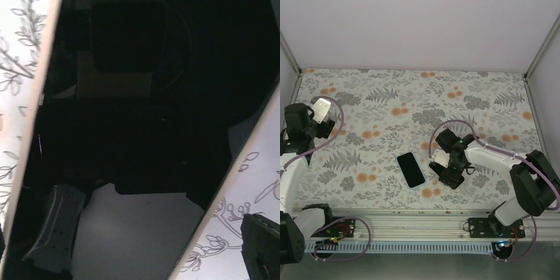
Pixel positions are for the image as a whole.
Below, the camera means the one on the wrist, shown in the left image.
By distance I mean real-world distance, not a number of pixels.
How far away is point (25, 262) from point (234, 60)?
0.408 feet

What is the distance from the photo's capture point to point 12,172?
96mm

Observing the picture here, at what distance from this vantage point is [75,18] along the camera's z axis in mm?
78

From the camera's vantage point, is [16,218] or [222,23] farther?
[16,218]

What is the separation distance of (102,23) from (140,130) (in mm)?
39

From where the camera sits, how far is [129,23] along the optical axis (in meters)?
0.081

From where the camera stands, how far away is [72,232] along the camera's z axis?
0.361 feet

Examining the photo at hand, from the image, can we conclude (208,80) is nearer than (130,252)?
Yes

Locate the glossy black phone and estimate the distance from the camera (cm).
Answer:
(151, 116), 9.4 cm

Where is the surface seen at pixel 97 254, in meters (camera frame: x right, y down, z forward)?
(-0.020, 0.054, 0.117)

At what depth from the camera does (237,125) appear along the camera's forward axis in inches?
3.89

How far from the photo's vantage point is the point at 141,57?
85 millimetres

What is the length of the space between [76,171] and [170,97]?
47 millimetres

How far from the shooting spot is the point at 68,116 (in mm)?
90

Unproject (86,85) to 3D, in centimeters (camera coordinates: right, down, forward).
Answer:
(-1.9, -1.9, 8.7)

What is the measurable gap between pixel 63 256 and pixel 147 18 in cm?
10.7

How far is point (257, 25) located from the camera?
86 mm
